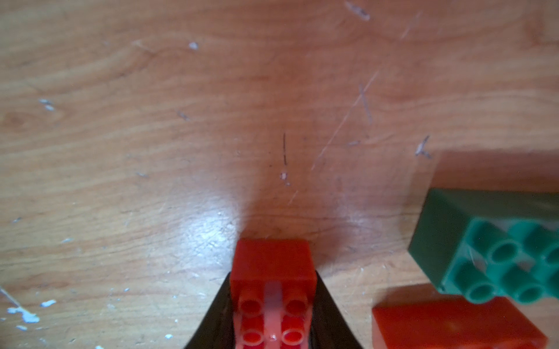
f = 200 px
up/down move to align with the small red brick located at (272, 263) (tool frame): 2 centimeters up
